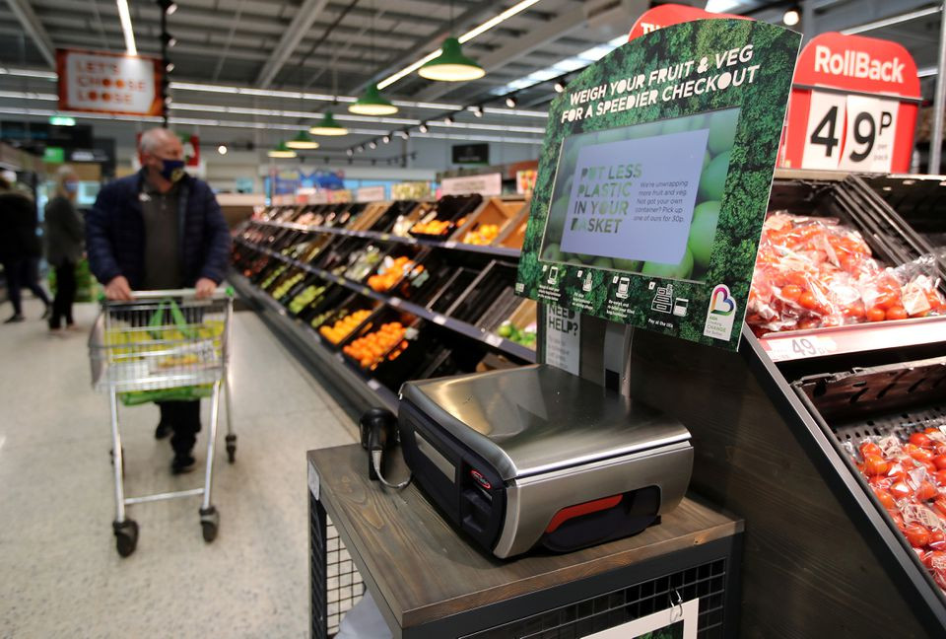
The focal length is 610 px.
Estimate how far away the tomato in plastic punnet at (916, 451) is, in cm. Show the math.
Opposite edges: (903, 448), (933, 457)
Actual size ≈ 6.7 cm
Size in the image = √((933 - 903)² + (457 - 448)²) = 31 px
Distance = focal length · actual size / size in the image = 610 · 6.7 / 31 = 131.8 cm
